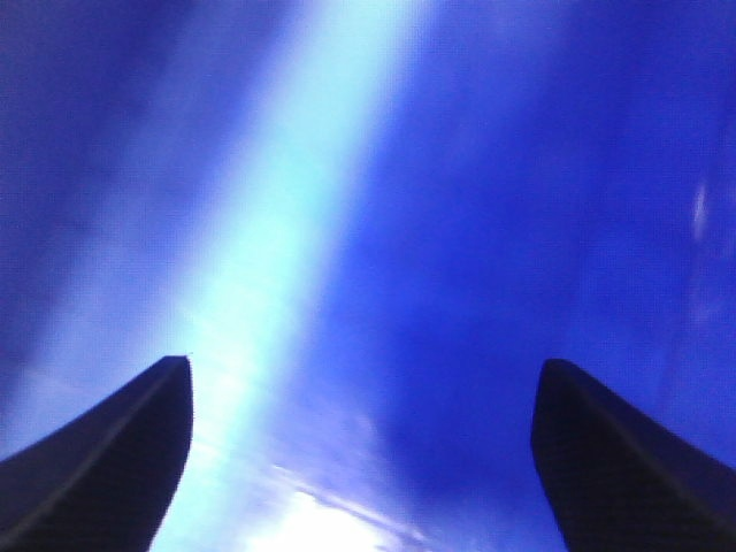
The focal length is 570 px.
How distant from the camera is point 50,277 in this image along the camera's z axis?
25.2cm

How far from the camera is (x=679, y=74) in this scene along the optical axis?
9.69 inches

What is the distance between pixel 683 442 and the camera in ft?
0.286

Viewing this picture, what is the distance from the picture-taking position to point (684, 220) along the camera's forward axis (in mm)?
222

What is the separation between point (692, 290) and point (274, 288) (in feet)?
0.559

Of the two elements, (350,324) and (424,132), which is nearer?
(350,324)

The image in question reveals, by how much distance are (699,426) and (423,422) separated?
9.7 cm

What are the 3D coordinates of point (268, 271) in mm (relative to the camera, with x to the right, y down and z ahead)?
(-45, 7, 259)

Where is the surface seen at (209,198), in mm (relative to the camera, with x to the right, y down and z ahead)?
(-76, -29, 273)

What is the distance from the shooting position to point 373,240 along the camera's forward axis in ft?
0.841

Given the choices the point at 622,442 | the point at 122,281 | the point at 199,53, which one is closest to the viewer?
the point at 622,442

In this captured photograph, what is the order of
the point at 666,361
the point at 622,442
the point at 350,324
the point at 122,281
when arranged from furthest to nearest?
the point at 122,281 → the point at 350,324 → the point at 666,361 → the point at 622,442

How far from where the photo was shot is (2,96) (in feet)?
0.675

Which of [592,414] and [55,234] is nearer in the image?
[592,414]

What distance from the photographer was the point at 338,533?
0.696ft

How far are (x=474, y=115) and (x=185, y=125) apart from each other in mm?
142

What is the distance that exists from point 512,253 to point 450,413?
70 mm

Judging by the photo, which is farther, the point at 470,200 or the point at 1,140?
the point at 470,200

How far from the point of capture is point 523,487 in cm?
20.6

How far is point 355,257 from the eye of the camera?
0.257 m

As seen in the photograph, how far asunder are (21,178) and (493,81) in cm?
20.9

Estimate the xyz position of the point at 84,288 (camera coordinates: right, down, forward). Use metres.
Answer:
(-0.131, 0.014, 0.265)

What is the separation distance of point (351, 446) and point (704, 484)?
16.3 cm
